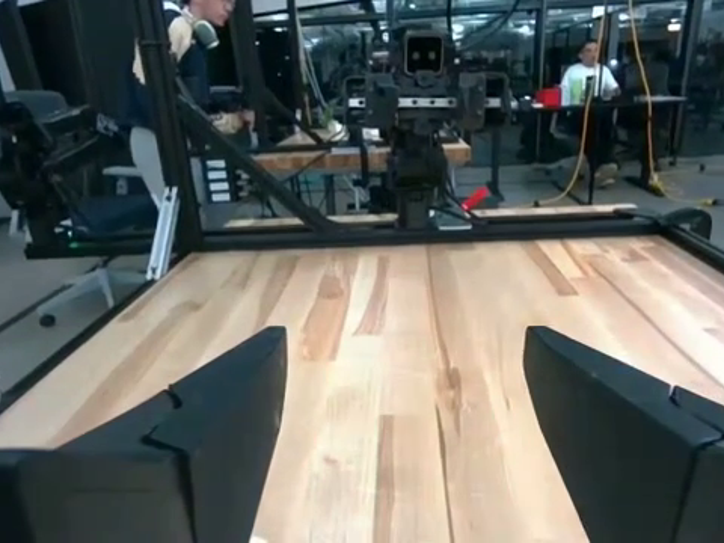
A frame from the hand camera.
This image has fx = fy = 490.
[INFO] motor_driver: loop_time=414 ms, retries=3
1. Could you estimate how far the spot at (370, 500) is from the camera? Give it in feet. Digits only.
1.0
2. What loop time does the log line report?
The log line reports a loop time of 414 ms.
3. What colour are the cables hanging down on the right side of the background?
Orange-yellow
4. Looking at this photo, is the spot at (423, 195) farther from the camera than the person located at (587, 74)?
no
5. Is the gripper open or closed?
The gripper is open.
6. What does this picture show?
A robot workspace with a bare wooden tabletop seen between two dark gripper fingers, with a black frame, equipment and people in the background.
